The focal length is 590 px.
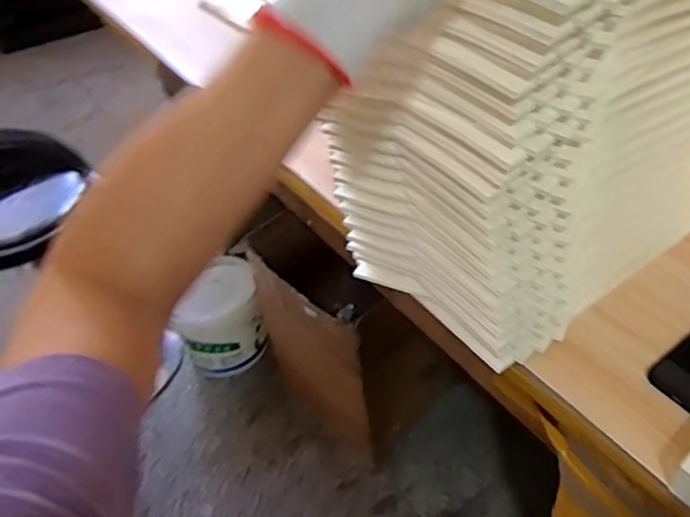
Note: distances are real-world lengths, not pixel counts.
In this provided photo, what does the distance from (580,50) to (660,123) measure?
8.71 inches

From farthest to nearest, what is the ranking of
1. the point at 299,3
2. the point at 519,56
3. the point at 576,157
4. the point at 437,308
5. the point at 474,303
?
the point at 437,308
the point at 474,303
the point at 576,157
the point at 519,56
the point at 299,3

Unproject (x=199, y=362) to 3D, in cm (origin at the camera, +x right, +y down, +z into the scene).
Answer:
(-36.0, 26.2, 163.8)

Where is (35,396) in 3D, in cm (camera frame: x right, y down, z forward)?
(-13.3, 5.9, 29.3)

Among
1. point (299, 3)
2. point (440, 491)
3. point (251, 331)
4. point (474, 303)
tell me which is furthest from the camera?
point (251, 331)

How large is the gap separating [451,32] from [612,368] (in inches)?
15.05

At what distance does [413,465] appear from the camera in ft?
4.54

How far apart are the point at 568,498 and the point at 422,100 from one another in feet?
1.86

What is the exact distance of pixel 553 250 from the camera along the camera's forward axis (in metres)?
0.53

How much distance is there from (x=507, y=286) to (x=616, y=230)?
0.18 meters

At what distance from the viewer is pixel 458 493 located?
1321 mm

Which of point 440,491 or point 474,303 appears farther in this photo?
point 440,491

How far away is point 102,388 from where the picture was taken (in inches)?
11.99

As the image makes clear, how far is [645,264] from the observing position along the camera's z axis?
0.69 meters

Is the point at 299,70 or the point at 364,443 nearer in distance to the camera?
the point at 299,70

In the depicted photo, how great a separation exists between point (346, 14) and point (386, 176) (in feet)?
1.01

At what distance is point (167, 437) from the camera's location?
1492 millimetres

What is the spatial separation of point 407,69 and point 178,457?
47.80 inches

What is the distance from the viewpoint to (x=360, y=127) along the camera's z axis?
584mm

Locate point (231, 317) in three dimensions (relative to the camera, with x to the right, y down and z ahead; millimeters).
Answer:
(-264, 137, 1523)

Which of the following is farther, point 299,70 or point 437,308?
point 437,308

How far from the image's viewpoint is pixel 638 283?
66.3cm

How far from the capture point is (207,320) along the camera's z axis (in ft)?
5.00
